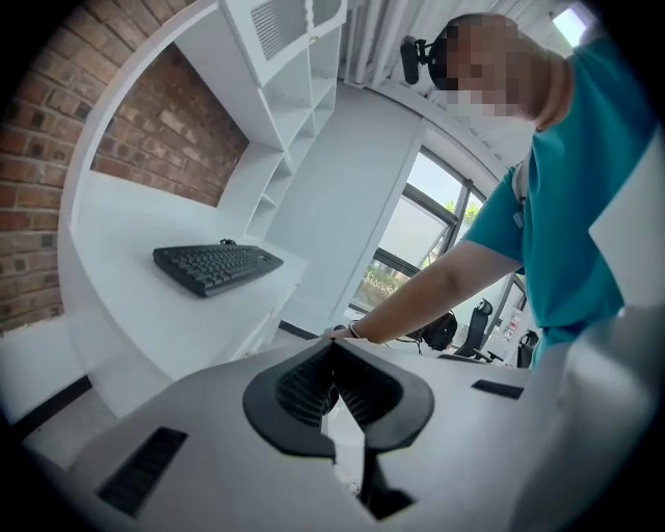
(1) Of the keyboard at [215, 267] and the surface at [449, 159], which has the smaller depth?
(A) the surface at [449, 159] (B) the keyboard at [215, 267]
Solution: B
